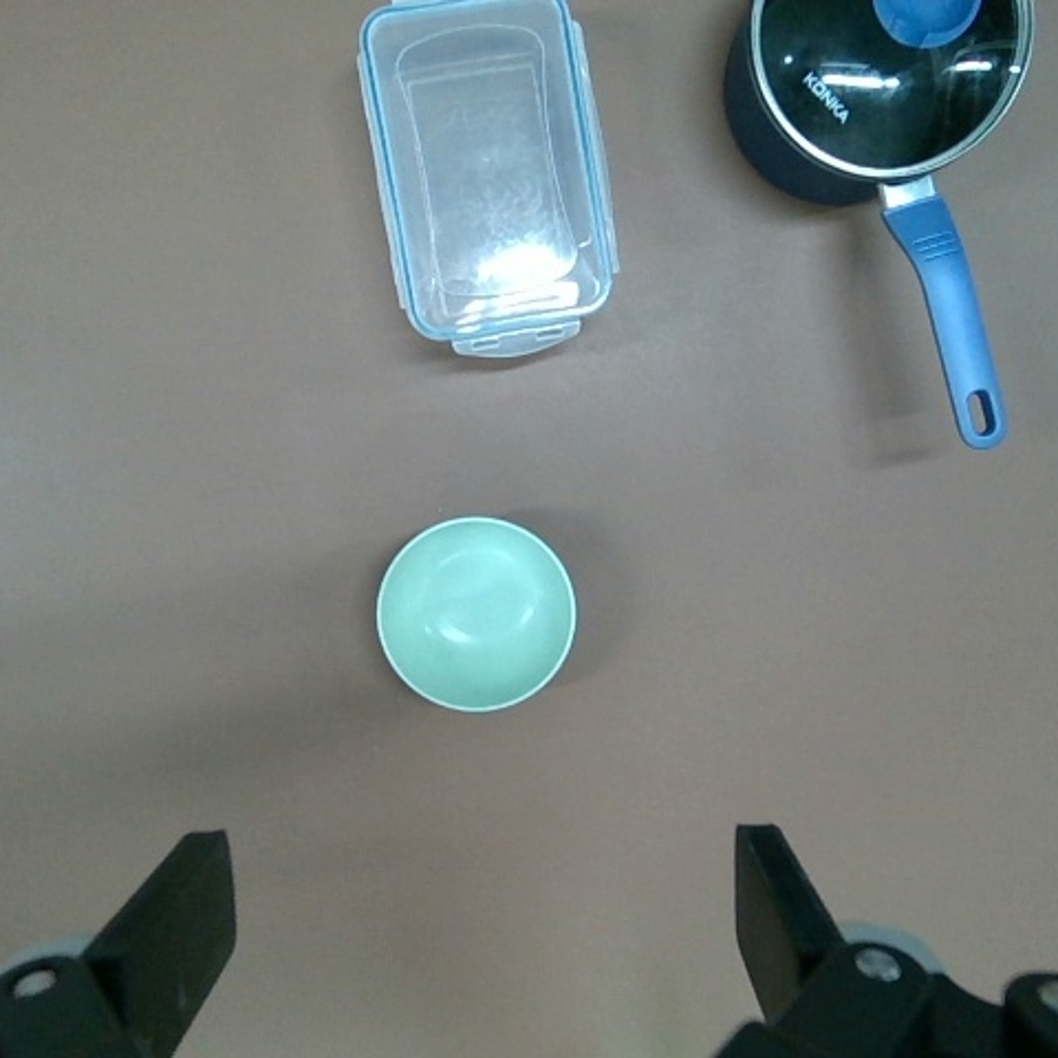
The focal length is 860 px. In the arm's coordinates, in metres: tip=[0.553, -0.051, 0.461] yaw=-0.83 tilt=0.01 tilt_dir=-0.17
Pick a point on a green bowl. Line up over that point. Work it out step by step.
Green bowl: pixel (474, 594)
Going straight down, the gripper lands at: (513, 550)
Gap right in the image ≈ -0.028 m
Gap up in the image ≈ -0.032 m
Image right, in the arm's axes = (cos(yaw), sin(yaw)) = (cos(-0.83), sin(-0.83)) = (0.675, -0.738)
Image up, in the arm's axes = (-sin(yaw), cos(yaw)) = (0.738, 0.675)
Move = gap right · image right + gap up · image up = -0.028 · (0.675, -0.738) + (-0.032) · (0.738, 0.675) = (-0.043, -0.001) m
Goal = tip + move = (0.553, -0.051) + (-0.043, -0.001) = (0.510, -0.052) m
Length of the move = √((-0.043)² + (-0.001)²) = 0.043 m
Lined up before moving (within 0.02 m)? 0.043 ≥ 0.02, so no
